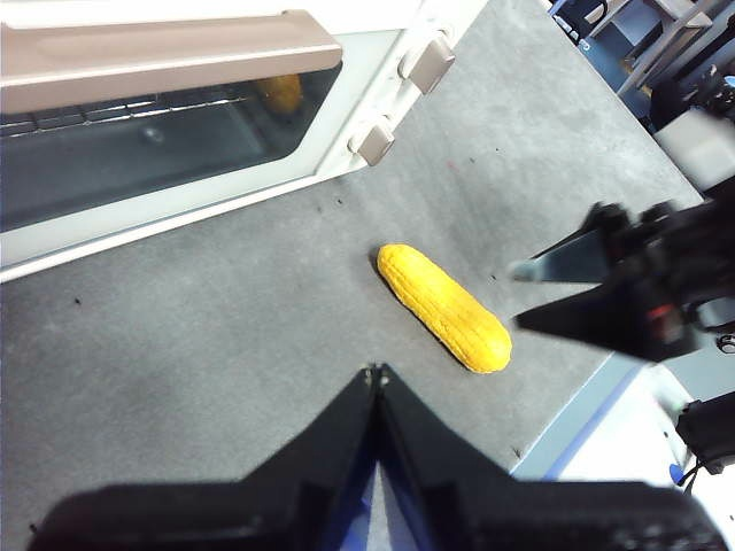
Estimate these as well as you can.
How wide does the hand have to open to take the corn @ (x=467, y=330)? 1.7 inches
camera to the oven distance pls 6.6 inches
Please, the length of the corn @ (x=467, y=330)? 5.3 inches
